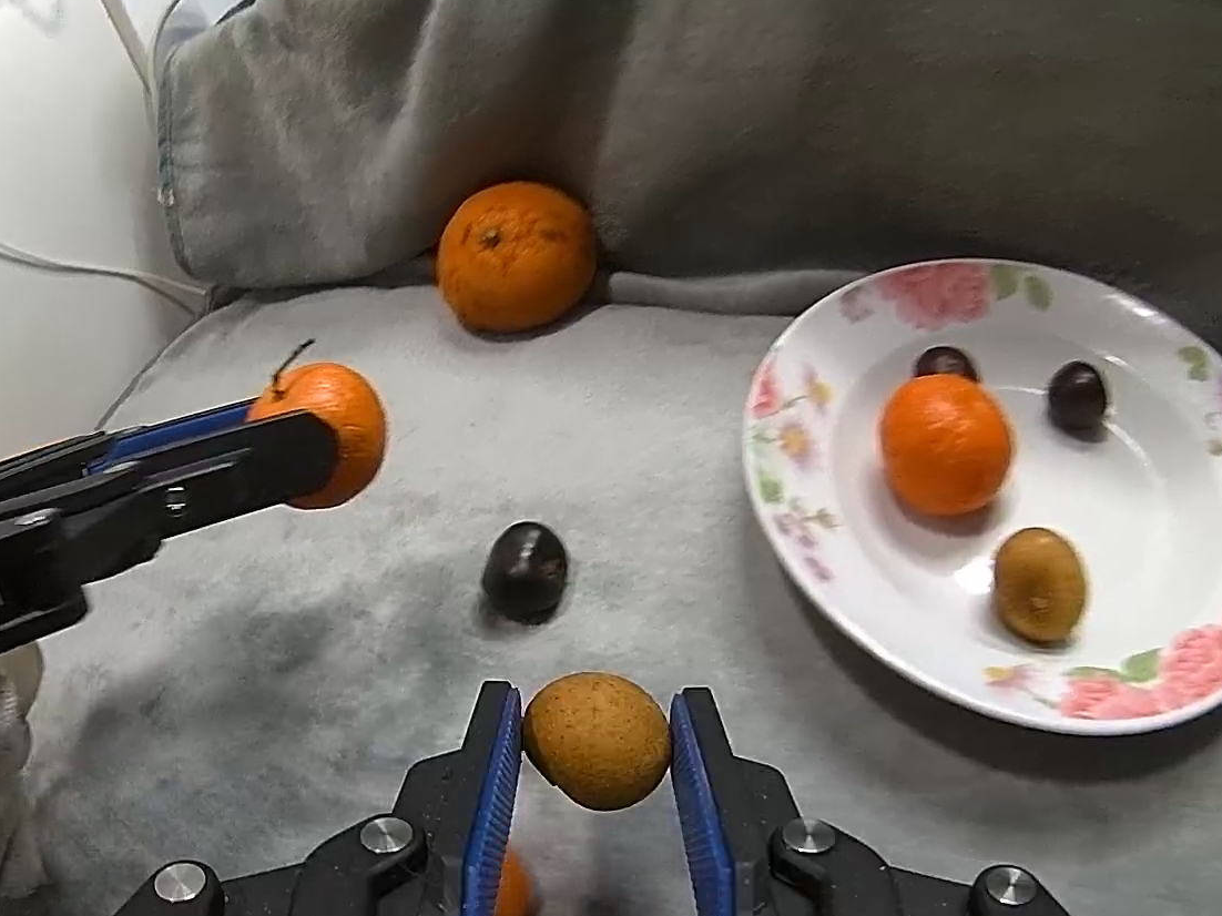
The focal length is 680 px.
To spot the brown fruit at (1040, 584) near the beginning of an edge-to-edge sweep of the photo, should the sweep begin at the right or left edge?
Right.
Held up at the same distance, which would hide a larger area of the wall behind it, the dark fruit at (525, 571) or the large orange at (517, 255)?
The large orange.
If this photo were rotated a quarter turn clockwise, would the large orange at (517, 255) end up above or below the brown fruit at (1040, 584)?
Above.
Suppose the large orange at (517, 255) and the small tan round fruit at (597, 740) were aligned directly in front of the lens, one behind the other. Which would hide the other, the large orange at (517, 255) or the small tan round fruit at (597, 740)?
The small tan round fruit.
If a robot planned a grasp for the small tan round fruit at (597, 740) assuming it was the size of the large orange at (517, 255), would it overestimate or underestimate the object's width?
Overestimate.
